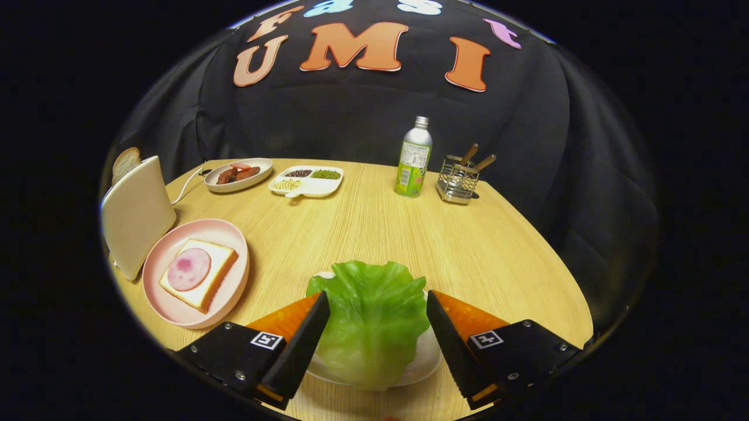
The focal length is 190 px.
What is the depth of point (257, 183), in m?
0.425
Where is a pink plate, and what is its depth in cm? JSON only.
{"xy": [228, 234], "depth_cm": 22.7}
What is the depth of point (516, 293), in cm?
20.5
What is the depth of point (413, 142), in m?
0.359
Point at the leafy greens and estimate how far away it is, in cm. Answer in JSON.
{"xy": [374, 316], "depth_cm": 15.8}
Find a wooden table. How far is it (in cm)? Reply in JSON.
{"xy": [374, 234], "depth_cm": 30.7}
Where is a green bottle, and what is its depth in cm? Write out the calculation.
Pixel: (413, 158)
Edges: (400, 153), (429, 159)
Apparent size = sqrt((429 - 400)**2 + (159 - 153)**2) = 30 px
Real size ~ 6.2 cm
Distance = focal length * real size / apparent size = 190 * 6.2 / 30 = 39.3 cm
